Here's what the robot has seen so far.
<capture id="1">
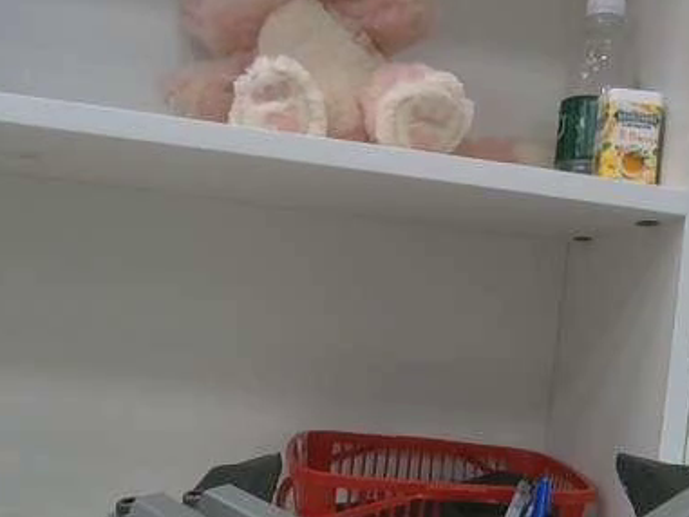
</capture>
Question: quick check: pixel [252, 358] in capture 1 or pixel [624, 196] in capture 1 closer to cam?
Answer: Pixel [624, 196] in capture 1.

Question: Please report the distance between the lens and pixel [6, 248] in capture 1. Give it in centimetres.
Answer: ~69.0 centimeters.

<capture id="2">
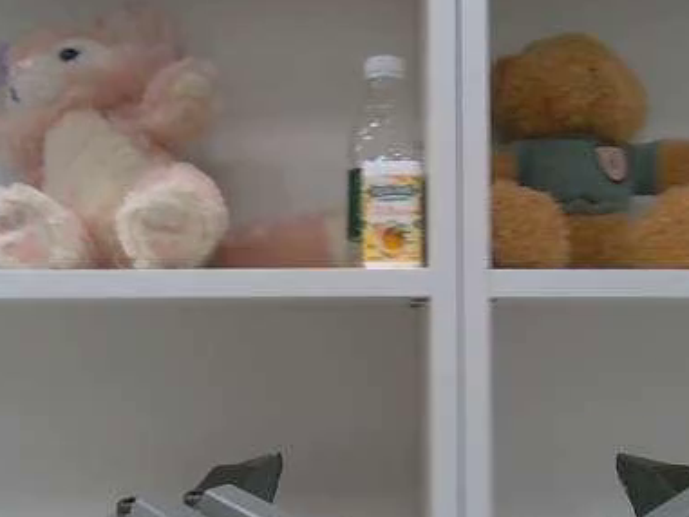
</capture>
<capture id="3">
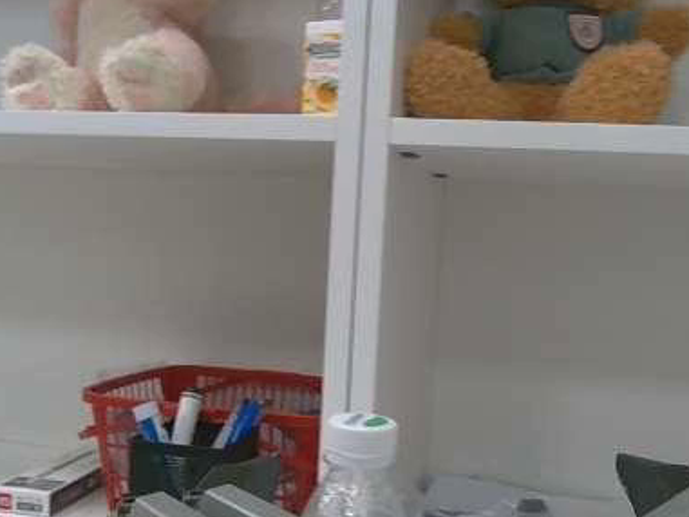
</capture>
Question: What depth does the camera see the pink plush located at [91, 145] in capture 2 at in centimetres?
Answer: ~60.7 centimeters.

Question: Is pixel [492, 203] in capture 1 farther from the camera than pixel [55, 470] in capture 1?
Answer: No.

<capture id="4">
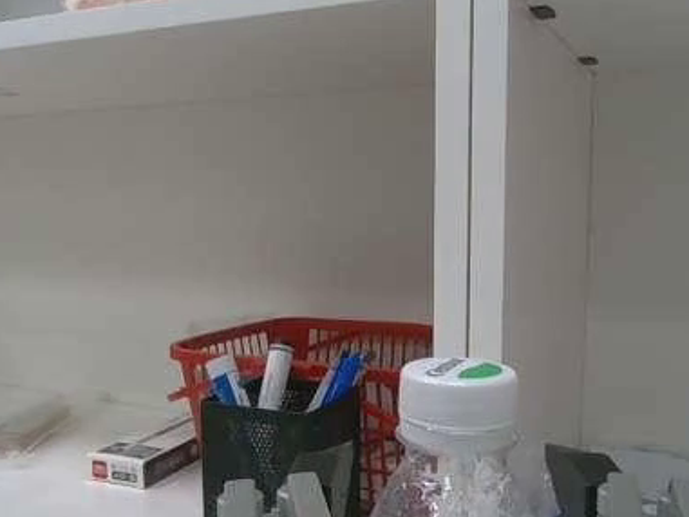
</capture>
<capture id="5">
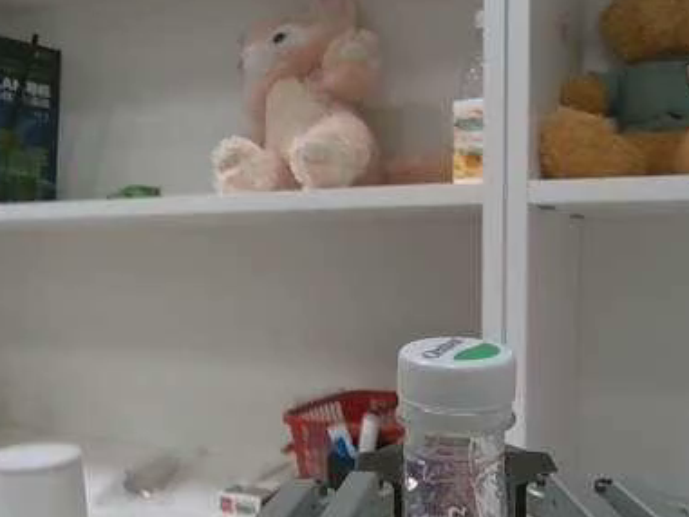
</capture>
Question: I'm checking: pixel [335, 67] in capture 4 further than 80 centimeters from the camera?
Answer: No.

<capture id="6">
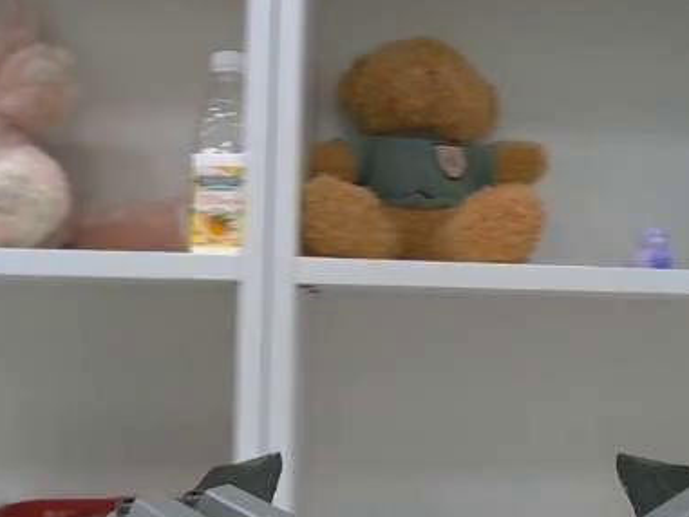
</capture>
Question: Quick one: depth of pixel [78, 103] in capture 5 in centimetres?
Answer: ~114.6 centimeters.

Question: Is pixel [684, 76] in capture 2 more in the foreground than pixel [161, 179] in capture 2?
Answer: No.

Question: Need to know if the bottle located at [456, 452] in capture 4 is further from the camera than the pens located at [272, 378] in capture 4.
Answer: No.

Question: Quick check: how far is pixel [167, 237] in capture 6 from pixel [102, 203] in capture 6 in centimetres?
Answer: ~11.7 centimeters.

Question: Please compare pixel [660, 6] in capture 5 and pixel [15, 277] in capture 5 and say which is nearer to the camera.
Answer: Pixel [660, 6] in capture 5.

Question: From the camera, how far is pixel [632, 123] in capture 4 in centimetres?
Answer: ~53.4 centimeters.

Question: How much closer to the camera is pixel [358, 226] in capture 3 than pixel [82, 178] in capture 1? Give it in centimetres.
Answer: 16.7 centimeters.

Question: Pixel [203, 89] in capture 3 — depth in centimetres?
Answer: ~63.5 centimeters.

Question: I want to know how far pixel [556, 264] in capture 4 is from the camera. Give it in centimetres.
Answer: ~45.6 centimeters.

